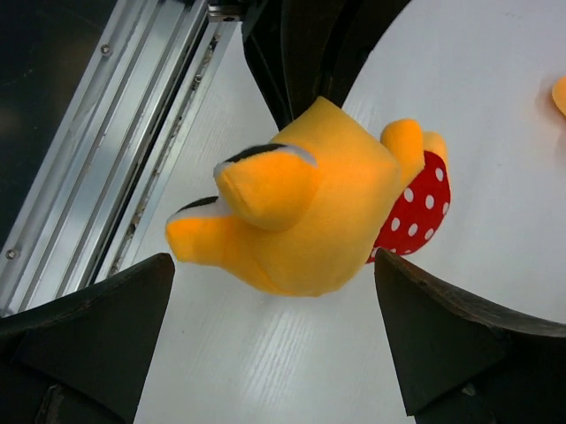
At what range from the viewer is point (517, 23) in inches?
16.05

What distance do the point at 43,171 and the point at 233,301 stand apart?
0.814ft

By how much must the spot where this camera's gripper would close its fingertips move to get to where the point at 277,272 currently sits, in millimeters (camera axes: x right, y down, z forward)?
(2, 6, 5)

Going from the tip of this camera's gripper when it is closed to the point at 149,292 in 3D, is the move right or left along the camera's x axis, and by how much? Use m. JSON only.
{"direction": "left", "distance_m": 0.043}

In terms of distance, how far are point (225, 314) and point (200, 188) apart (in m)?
0.14

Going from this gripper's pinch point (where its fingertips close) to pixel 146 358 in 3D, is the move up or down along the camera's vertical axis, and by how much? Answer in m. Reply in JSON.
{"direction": "down", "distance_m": 0.031}

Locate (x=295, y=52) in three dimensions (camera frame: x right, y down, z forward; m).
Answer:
(0.004, -0.066, 0.142)

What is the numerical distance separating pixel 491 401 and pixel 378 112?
0.37 meters

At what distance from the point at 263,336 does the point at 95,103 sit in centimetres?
31.2

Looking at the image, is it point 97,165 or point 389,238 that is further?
point 97,165

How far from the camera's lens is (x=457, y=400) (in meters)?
0.08

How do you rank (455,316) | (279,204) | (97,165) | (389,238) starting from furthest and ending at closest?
(97,165), (389,238), (279,204), (455,316)

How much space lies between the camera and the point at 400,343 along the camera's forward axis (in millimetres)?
117

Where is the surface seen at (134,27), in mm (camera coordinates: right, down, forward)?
(-168, -210, 388)

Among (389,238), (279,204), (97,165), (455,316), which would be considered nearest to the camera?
(455,316)

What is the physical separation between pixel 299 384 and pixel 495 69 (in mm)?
421

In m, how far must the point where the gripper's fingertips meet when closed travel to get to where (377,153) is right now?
0.07

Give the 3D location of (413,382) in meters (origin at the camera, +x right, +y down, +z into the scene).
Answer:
(0.039, 0.051, 0.105)

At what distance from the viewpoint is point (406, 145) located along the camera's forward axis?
17.9 centimetres

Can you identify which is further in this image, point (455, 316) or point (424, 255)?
point (424, 255)

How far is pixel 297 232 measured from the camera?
0.476 ft

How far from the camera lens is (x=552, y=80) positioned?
40.5 centimetres

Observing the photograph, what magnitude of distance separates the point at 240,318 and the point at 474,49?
407 millimetres

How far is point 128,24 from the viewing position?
0.39m

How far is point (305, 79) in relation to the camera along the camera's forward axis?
15.6 cm

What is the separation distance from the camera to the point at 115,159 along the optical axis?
37.8cm
